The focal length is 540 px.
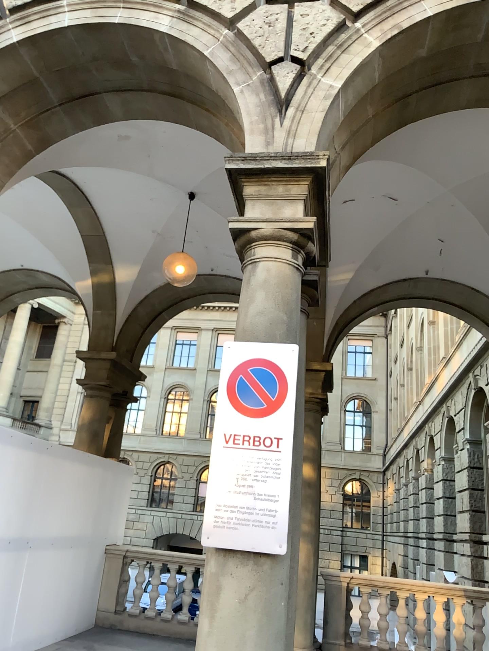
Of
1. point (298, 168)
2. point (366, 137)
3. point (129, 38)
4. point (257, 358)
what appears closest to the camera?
point (257, 358)

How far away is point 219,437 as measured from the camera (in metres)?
2.69

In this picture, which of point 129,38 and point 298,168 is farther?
point 129,38

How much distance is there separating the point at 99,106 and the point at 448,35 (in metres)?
2.86

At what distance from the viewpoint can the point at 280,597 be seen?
294 centimetres

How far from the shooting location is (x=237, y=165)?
3.27 metres

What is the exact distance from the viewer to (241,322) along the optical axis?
121 inches

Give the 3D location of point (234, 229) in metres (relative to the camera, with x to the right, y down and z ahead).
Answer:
(-0.05, -0.53, 3.19)

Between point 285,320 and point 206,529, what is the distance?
1154 mm

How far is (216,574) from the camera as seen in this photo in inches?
98.0

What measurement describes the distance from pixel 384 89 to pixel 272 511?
10.2 ft

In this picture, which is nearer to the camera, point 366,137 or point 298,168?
point 298,168

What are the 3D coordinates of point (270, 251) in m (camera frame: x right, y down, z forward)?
(0.15, -0.38, 3.11)

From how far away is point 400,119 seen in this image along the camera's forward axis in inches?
170

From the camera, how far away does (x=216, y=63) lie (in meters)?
3.66

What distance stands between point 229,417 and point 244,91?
213cm

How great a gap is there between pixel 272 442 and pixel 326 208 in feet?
5.77

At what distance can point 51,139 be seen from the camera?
490cm

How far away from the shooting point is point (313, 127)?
336 centimetres

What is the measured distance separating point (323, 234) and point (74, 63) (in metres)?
2.47

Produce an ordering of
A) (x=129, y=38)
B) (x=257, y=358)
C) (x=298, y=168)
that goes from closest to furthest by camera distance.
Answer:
(x=257, y=358) → (x=298, y=168) → (x=129, y=38)

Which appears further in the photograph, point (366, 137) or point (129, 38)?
point (366, 137)

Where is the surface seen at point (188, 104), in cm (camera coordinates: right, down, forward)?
(-45, -177, 449)
